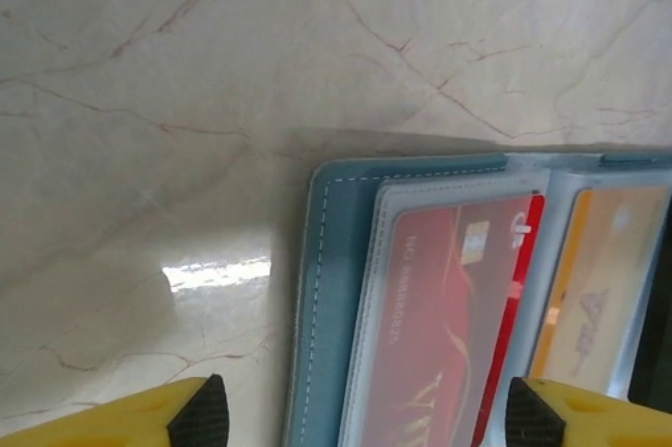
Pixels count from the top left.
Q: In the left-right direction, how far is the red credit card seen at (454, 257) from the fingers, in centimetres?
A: right: 2.1 cm
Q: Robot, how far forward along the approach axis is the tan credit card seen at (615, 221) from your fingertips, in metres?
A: 0.074 m
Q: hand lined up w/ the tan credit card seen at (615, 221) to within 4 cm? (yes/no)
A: no
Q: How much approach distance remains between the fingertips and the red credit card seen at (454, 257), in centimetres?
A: 3.9 cm
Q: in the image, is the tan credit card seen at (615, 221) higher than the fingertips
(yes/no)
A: yes
